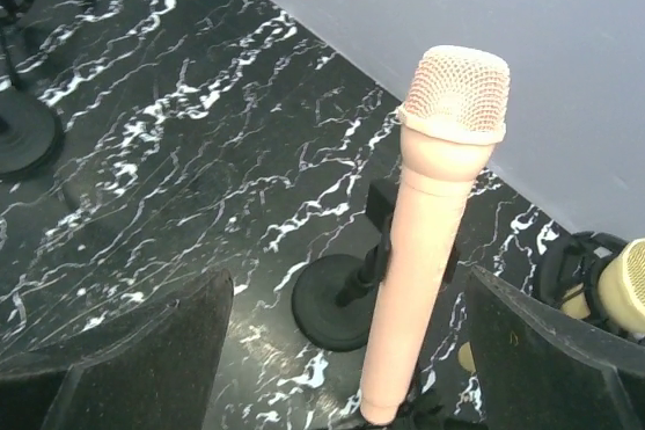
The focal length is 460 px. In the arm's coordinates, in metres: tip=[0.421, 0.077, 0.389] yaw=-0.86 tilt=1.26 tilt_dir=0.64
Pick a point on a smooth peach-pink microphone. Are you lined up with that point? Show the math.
Smooth peach-pink microphone: pixel (454, 108)
Going straight down, the gripper lands at: (280, 365)
Gap right in the image: about 0.048 m
Gap up in the image: about 0.075 m
Image right, in the arm's axes = (cos(yaw), sin(yaw)) = (cos(-0.86), sin(-0.86)) = (0.652, -0.758)
Image up, in the arm's axes = (-sin(yaw), cos(yaw)) = (0.758, 0.652)
Move = gap right * image right + gap up * image up = 0.048 * (0.652, -0.758) + 0.075 * (0.758, 0.652) = (0.088, 0.013) m
New position = tip + move = (0.421, 0.077) + (0.088, 0.013) = (0.509, 0.090) m
Distance to move = sqrt(0.088^2 + 0.013^2) = 0.089 m
Lined up (within 0.02 m)? 0.089 >= 0.02, so no
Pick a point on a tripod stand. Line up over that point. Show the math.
Tripod stand: pixel (332, 299)
Going straight down, the gripper lands at: (280, 365)
Gap right in the image: about 0.054 m
Gap up in the image: about 0.069 m
Image right, in the arm's axes = (cos(yaw), sin(yaw)) = (cos(-0.86), sin(-0.86)) = (0.652, -0.758)
Image up, in the arm's axes = (-sin(yaw), cos(yaw)) = (0.758, 0.652)
Move = gap right * image right + gap up * image up = 0.054 * (0.652, -0.758) + 0.069 * (0.758, 0.652) = (0.088, 0.004) m
New position = tip + move = (0.421, 0.077) + (0.088, 0.004) = (0.509, 0.081) m
Distance to move = sqrt(0.088^2 + 0.004^2) = 0.088 m
Lined up to begin with (within 0.02 m)? 0.088 >= 0.02, so no
